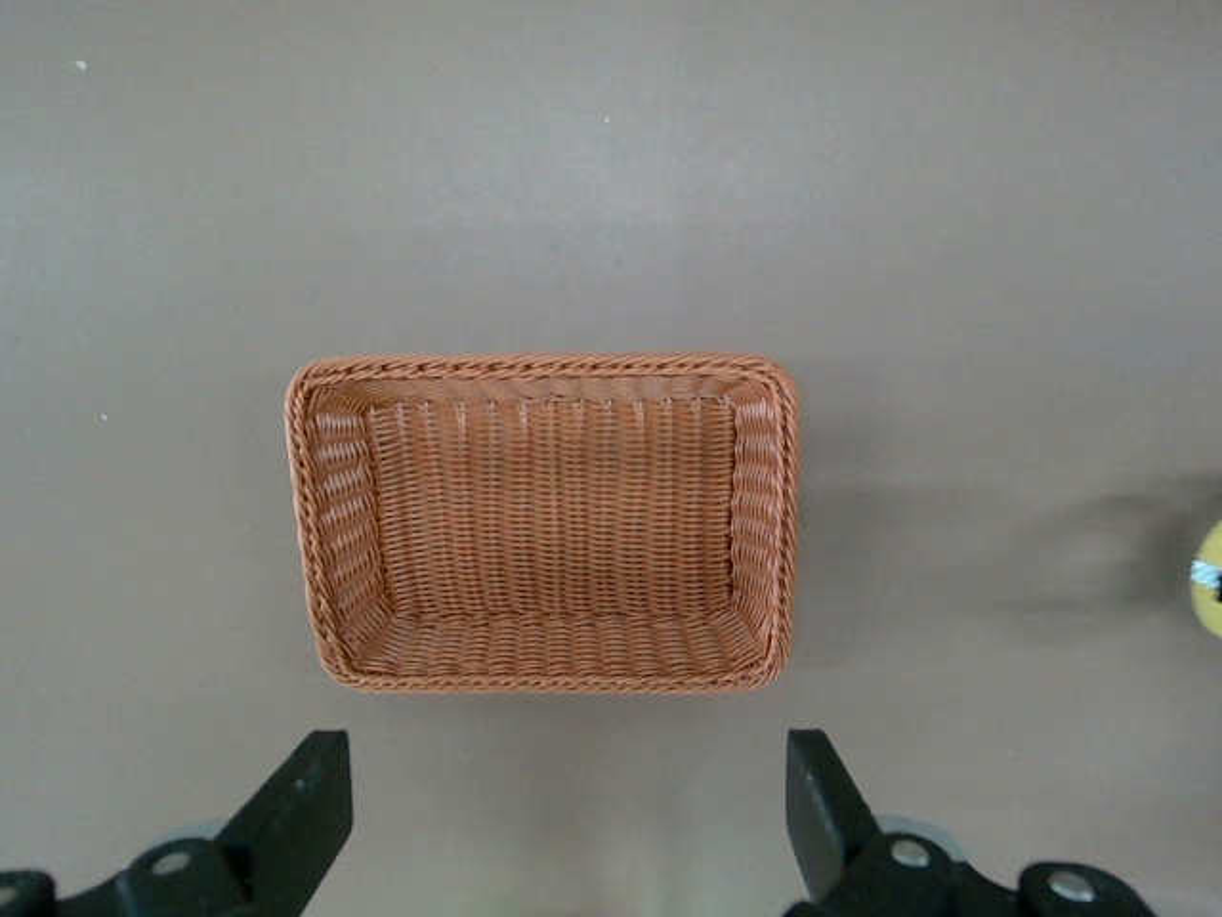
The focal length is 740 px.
how wide would u say the brown basket is
Options: 23.5 centimeters | 36.9 centimeters
23.5 centimeters
Please estimate the real-world length of the brown basket, taking its longest visible dimension.
Options: 33.7 centimeters | 62.5 centimeters
33.7 centimeters
